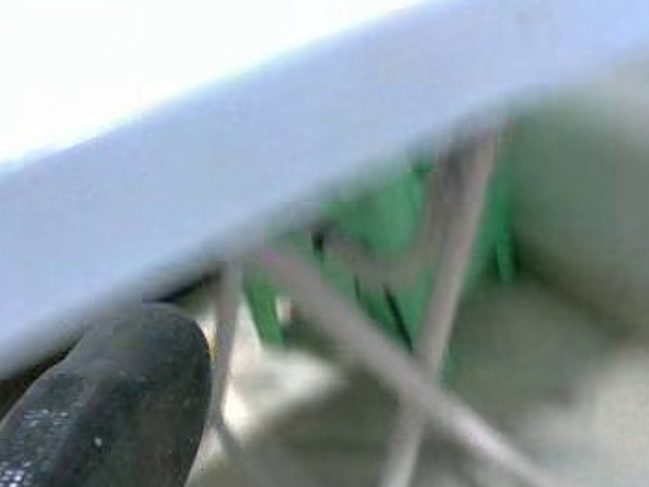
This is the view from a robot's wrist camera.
Query: Please tell me the depth of the point at (x=159, y=467) as seen from the camera. Tell me briefly.
Result: Roughly 0.082 meters from the viewpoint.
Query: Which one is closer to the lens, the point at (x=461, y=208) or the table at pixel (x=121, y=87), in this image? Tell me briefly.
Result: Should be the table at pixel (x=121, y=87).
Query: From the camera, how far is the point at (x=180, y=413)? Answer in a sentence.
Result: I'd estimate 0.091 meters.
Query: i need the depth for the point at (x=588, y=443)
Answer in a sentence.
Result: It's 0.945 meters away.
Query: Say the depth of the point at (x=270, y=174). Tell me briefly.
Result: Approximately 0.190 meters.
Query: Estimate the distance between the camera and the point at (x=413, y=30). Answer in a sentence.
Result: Its depth is about 0.198 meters.
Query: The table at pixel (x=121, y=87) to the point at (x=413, y=30), how far? Answer in a sentence.
Result: I get 0.075 meters.
